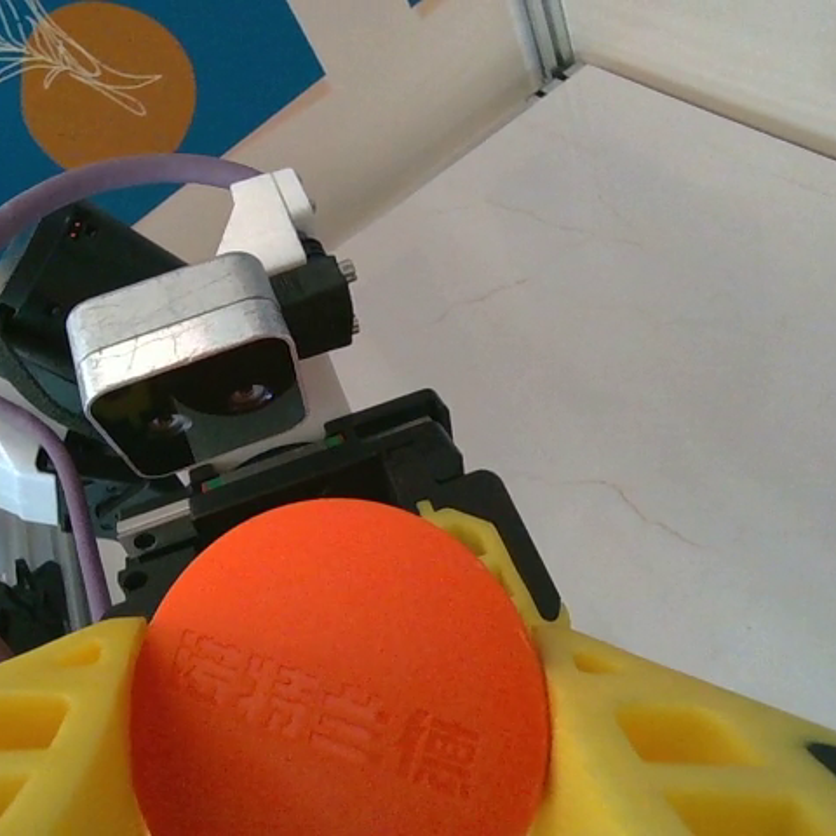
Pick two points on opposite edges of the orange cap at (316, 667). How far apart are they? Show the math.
Physical size ~ 4.5 cm
Endpoints: (136, 667), (540, 667)
Size in pixels = 540 - 136 = 404 px
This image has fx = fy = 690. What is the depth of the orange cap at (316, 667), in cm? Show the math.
Depth = focal length * physical size / size in pixels = 690 * 4.5 / 404 = 7.7 cm
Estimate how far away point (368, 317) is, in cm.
66.0
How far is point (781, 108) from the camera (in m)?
0.543
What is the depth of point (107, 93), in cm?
62.9
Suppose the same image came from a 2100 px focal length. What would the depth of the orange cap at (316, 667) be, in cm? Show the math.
Depth = focal length * physical size / size in pixels = 2100 * 4.5 / 404 = 23.4 cm
